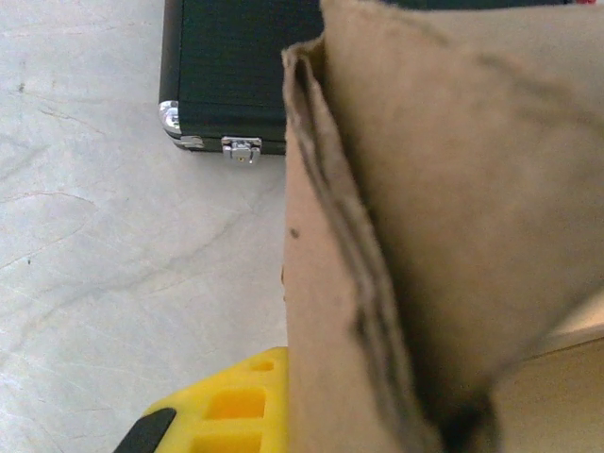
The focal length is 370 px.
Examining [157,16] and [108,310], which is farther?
[157,16]

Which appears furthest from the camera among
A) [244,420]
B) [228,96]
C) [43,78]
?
[43,78]

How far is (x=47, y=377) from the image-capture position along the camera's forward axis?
25.7 cm

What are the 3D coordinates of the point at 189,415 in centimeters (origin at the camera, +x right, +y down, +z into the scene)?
(-1.8, 3.1, 6.1)

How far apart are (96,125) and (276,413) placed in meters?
0.289

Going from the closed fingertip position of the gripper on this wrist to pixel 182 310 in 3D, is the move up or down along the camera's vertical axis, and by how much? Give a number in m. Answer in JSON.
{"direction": "down", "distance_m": 0.026}

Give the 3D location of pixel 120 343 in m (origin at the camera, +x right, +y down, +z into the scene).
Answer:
(-0.127, 0.083, 0.266)

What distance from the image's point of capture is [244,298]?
280 mm

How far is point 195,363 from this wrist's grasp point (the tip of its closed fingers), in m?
0.203

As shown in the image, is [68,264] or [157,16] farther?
[157,16]

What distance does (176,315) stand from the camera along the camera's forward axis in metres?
0.273

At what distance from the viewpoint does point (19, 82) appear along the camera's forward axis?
0.917ft

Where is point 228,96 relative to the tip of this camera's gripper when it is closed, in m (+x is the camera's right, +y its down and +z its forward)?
(-0.043, -0.117, 0.138)

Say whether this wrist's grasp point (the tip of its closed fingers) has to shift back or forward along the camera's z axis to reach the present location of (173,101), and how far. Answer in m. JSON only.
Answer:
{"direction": "forward", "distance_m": 0.132}

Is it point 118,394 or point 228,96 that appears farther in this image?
point 118,394

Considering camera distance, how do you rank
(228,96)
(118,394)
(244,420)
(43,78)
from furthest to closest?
(43,78), (118,394), (228,96), (244,420)

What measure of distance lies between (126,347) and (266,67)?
218 mm

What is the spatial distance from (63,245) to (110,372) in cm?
9.8

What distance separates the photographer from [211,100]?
22.9 cm

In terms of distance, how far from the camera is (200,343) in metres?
0.273

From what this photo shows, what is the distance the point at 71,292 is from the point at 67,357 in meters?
0.046

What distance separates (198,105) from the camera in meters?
0.227

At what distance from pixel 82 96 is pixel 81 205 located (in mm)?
85

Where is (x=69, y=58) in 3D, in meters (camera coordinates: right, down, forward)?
(-0.177, -0.132, 0.286)

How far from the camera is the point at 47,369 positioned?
25.8 centimetres

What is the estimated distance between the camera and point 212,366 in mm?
272
